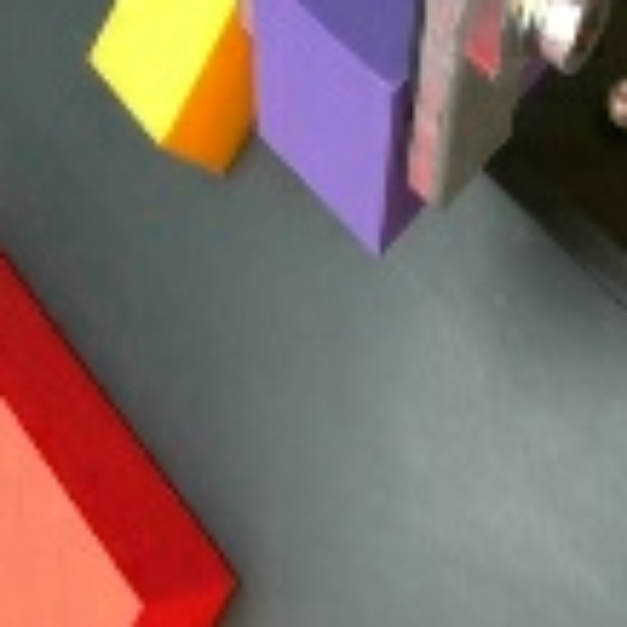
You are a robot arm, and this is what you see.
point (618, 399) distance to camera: 24cm
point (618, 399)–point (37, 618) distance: 16cm
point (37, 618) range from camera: 25cm
